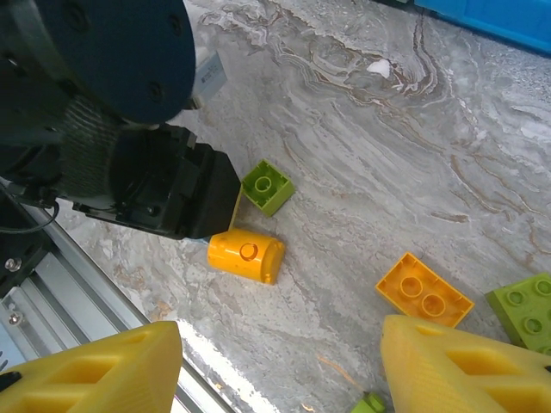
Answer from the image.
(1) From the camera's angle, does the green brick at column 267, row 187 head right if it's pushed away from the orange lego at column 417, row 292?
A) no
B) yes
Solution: A)
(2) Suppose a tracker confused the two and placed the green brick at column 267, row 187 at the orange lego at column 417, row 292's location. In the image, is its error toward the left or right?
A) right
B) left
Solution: A)
